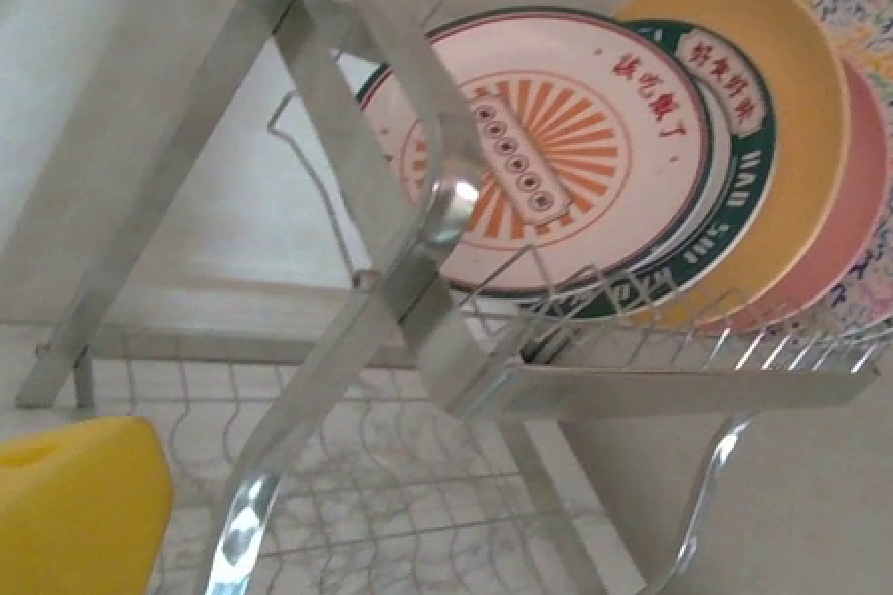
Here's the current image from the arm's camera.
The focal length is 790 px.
Operator: How much lateral travel brings the tool tip in line with the sunburst plate at pixel (519, 155)?
A. 2.3 centimeters to the right
B. 2.3 centimeters to the left
Robot: B
Operator: If we only count the gripper's forward direction, how far is the sunburst plate at pixel (519, 155) from the fingertips?
A. 17.6 centimeters
B. 72.3 centimeters
C. 28.2 centimeters
D. 45.2 centimeters
Robot: C
